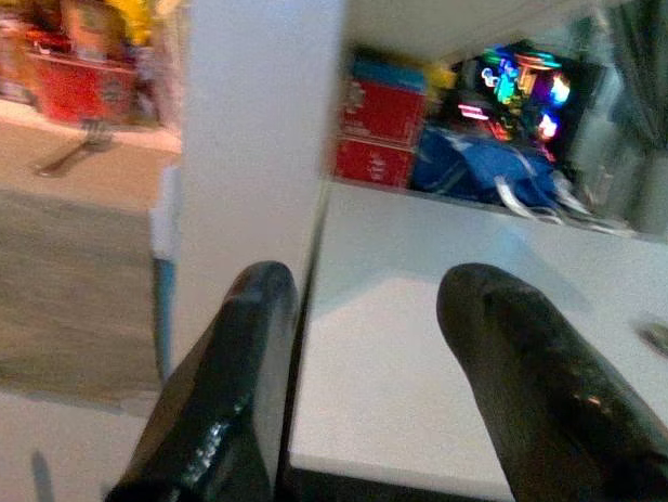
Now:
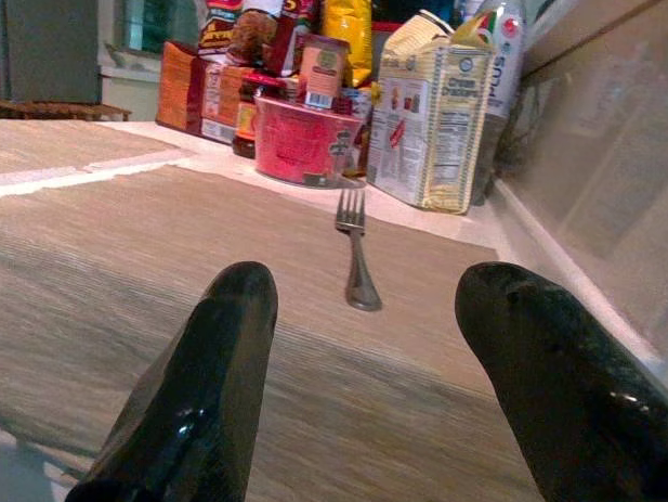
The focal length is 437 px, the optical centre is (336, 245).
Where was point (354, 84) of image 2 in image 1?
[136, 43]
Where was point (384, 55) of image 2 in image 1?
[153, 17]
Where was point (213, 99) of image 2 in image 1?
[7, 61]
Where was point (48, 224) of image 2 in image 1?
out of view
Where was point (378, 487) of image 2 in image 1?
[59, 288]
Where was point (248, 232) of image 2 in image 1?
out of view
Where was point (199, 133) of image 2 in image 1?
[4, 96]
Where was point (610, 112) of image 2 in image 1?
hidden
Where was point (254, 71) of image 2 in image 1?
[39, 32]
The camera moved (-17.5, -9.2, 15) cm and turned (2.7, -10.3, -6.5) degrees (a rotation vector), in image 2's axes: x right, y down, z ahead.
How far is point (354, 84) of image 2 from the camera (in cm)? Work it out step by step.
Same point in image 1: (136, 43)
Lens distortion: small
Corrected for the turn = (136, 43) rotated by (-2.7, 10.3, 6.5) degrees = (248, 63)
Disparity in x = 248 - 354 = -106 px
Pixels from centre = 248 - 336 = -88 px
Depth = (focal length * move right - pixels from centre * move ahead) / disparity = (437 * (-17.5) - (-88) * 15) / (-106) = (-7647.5 - (-1320)) / (-106) = -6327.5 / (-106) = 59.7 cm
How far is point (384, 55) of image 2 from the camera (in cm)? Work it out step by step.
Same point in image 1: (153, 17)
Lens distortion: small
Corrected for the turn = (153, 17) rotated by (-2.7, 10.3, 6.5) degrees = (266, 40)
Disparity in x = 266 - 384 = -118 px
Pixels from centre = 266 - 336 = -70 px
Depth = (focal length * move right - pixels from centre * move ahead) / disparity = (437 * (-17.5) - (-70) * 15) / (-118) = (-7647.5 - (-1050)) / (-118) = -6597.5 / (-118) = 55.9 cm
